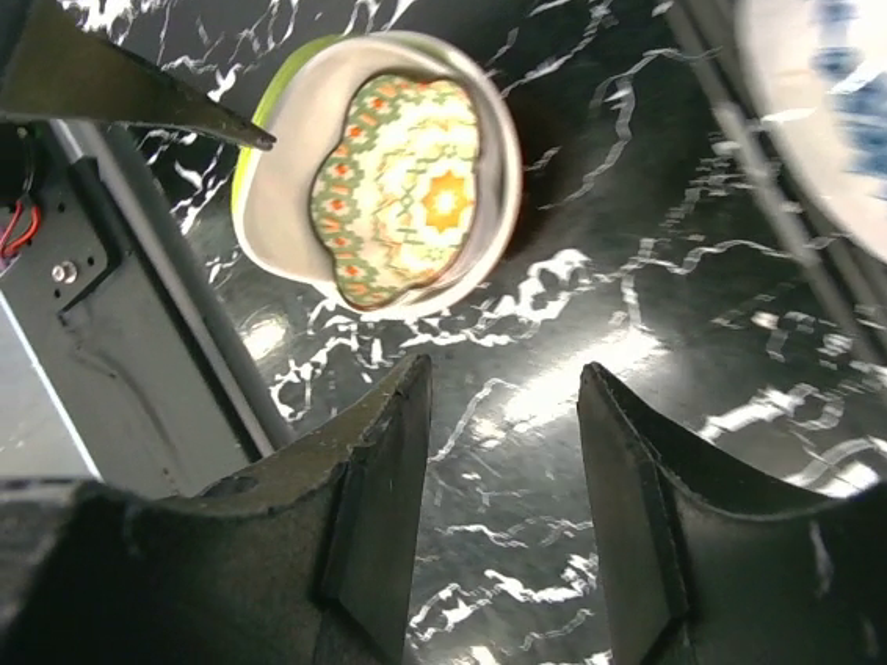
Q: Horizontally in the image, is the blue-patterned white bowl at 868,21 on the left or the right of the patterned bowl at 304,109?
A: right
Q: Looking at the gripper camera image, is the patterned bowl at 304,109 narrower than 5 cm?
A: no
Q: Is the blue-patterned white bowl at 868,21 at a smaller or larger distance from the camera than the patterned bowl at 304,109? Say closer or farther.
A: closer
